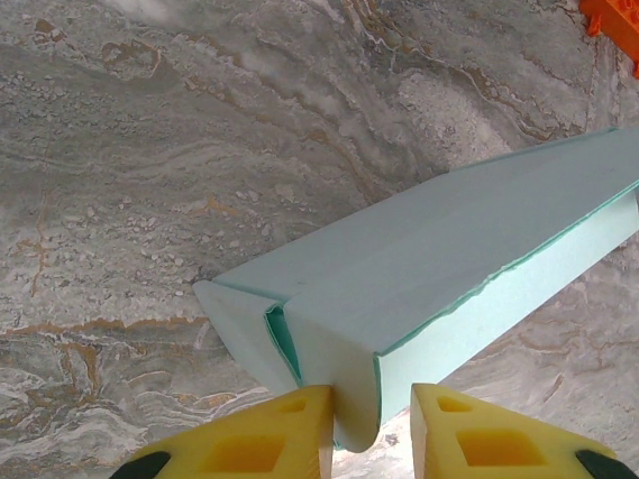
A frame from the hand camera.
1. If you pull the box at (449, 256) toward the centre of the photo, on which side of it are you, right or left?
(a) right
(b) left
b
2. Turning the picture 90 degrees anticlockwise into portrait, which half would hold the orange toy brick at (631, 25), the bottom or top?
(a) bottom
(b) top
b
